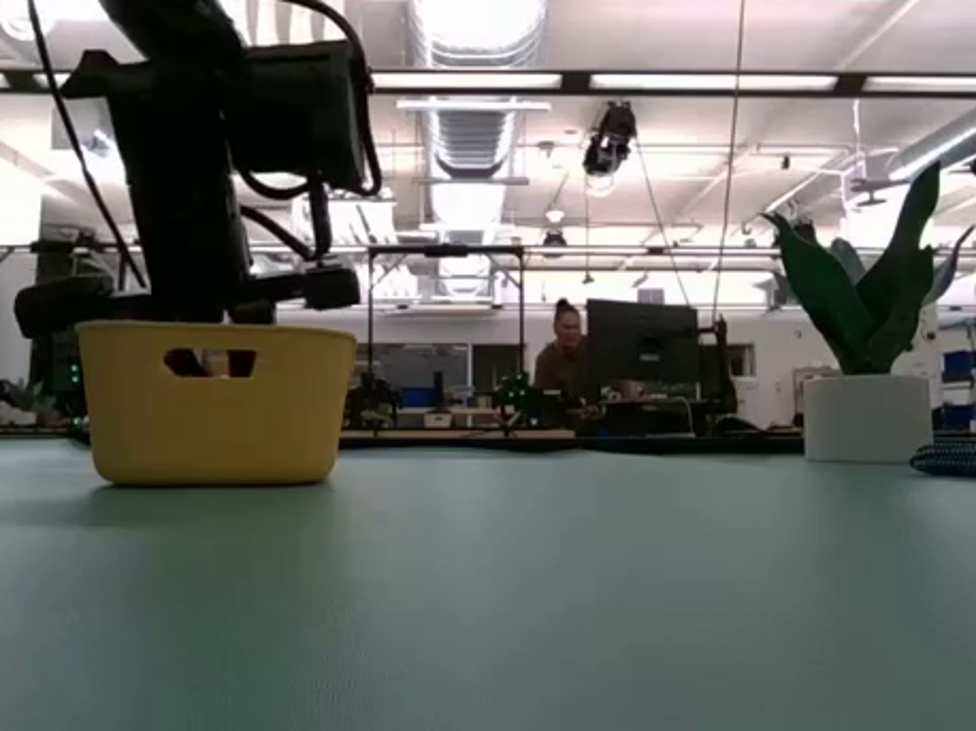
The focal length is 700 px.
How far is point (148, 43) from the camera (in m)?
0.370
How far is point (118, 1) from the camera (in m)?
0.358
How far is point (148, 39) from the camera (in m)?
0.367
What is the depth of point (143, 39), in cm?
36.6
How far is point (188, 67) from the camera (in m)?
0.397
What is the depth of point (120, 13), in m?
0.357
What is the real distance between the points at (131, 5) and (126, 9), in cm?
0.4
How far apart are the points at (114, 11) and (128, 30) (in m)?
0.011
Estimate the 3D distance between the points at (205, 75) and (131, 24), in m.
0.057
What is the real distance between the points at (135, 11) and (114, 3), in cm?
1.0
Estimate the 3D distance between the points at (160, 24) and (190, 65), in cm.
3.5
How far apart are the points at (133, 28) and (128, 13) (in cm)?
0.7
